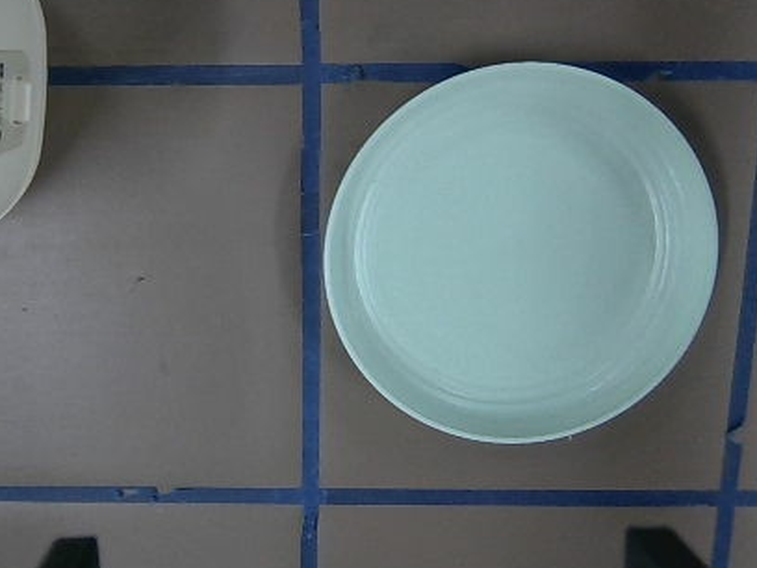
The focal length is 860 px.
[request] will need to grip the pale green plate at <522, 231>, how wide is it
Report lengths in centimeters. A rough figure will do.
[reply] The pale green plate at <522, 231>: about 20 centimeters.
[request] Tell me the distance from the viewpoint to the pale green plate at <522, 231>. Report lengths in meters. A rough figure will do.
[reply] Roughly 0.45 meters from the viewpoint.
